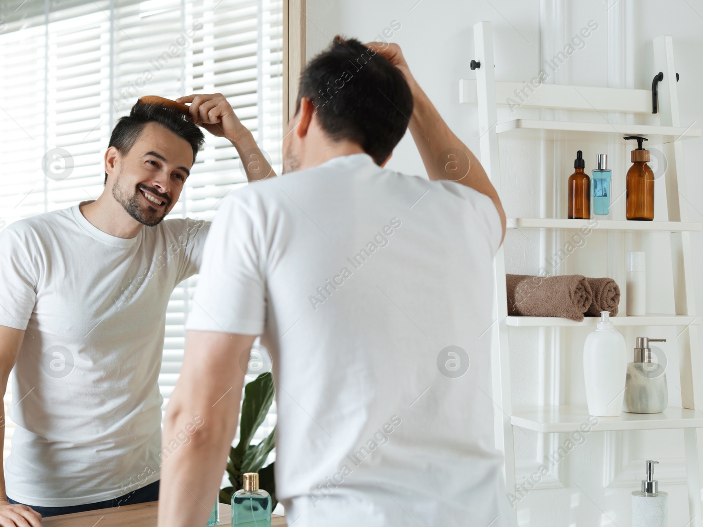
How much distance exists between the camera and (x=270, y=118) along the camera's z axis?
43.8 inches

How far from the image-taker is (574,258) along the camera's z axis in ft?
5.08

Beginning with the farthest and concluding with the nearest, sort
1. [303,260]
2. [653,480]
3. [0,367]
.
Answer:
[653,480] > [0,367] > [303,260]

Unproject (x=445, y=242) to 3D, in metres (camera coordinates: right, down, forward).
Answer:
(0.10, -0.02, 0.70)

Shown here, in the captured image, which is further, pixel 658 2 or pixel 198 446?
pixel 658 2

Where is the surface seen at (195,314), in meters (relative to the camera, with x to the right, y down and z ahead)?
(-0.15, 0.05, 0.62)

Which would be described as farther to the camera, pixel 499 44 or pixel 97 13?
pixel 499 44

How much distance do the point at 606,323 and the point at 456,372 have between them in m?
0.80

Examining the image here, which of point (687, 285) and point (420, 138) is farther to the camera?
point (687, 285)

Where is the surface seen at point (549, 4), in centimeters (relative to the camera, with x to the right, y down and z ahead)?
(47, -62, 152)

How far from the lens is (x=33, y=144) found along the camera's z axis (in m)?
0.89

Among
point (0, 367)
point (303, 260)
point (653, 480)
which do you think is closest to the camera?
point (303, 260)

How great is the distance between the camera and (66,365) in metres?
0.86

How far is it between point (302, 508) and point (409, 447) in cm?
13

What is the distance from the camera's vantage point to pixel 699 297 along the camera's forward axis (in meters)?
1.62

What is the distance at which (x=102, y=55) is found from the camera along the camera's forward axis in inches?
36.6

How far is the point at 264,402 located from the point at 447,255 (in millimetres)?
504

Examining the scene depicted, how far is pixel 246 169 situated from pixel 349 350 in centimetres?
52

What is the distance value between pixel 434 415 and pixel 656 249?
116 cm

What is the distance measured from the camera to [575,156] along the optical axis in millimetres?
1550

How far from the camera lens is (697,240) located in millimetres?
1621

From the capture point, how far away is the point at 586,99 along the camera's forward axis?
151cm

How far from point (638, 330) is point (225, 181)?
1.11 m
